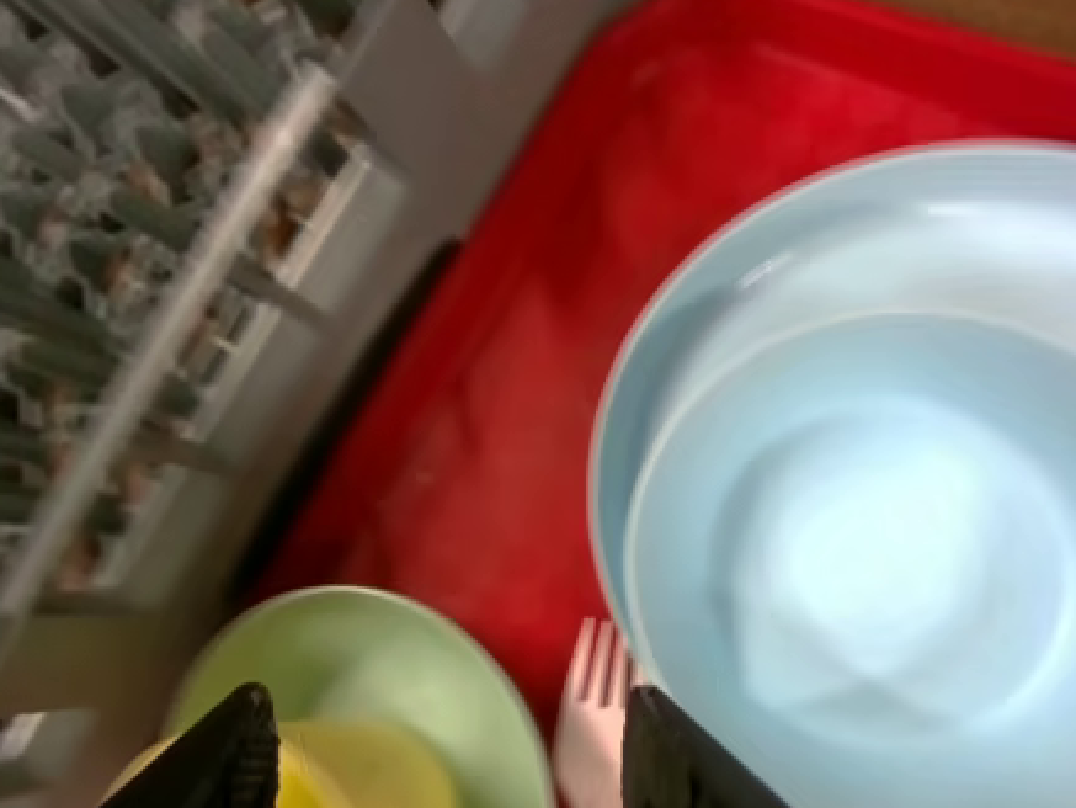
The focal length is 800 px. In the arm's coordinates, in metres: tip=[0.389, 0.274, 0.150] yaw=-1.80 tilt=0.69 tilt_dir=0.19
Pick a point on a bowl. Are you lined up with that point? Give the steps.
Bowl: pixel (934, 587)
Going straight down, the gripper lands at: (615, 643)
Gap right in the image ≈ 0.085 m
Gap up in the image ≈ 0.016 m
Image right, in the arm's axes = (cos(yaw), sin(yaw)) = (cos(-1.80), sin(-1.80)) = (-0.227, -0.974)
Image up, in the arm's axes = (-sin(yaw), cos(yaw)) = (0.974, -0.227)
Move = gap right × image right + gap up × image up = 0.085 × (-0.227, -0.974) + 0.016 × (0.974, -0.227) = (-0.004, -0.086) m
New position = tip + move = (0.389, 0.274) + (-0.004, -0.086) = (0.385, 0.188) m
Length of the move = √((-0.004)² + (-0.086)²) = 0.086 m
Lined up (within 0.02 m)? 0.086 ≥ 0.02, so no
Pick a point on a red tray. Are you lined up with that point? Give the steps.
Red tray: pixel (747, 84)
Going straight down, the gripper lands at: (615, 643)
Gap right in the image ≈ 0.049 m
Gap up in the image ≈ 0.175 m
Image right, in the arm's axes = (cos(yaw), sin(yaw)) = (cos(-1.80), sin(-1.80)) = (-0.227, -0.974)
Image up, in the arm's axes = (-sin(yaw), cos(yaw)) = (0.974, -0.227)
Move = gap right × image right + gap up × image up = 0.049 × (-0.227, -0.974) + 0.175 × (0.974, -0.227) = (0.159, -0.087) m
New position = tip + move = (0.389, 0.274) + (0.159, -0.087) = (0.548, 0.187) m
Length of the move = √(0.159² + (-0.087)²) = 0.181 m
Lined up (within 0.02 m)? 0.181 ≥ 0.02, so no
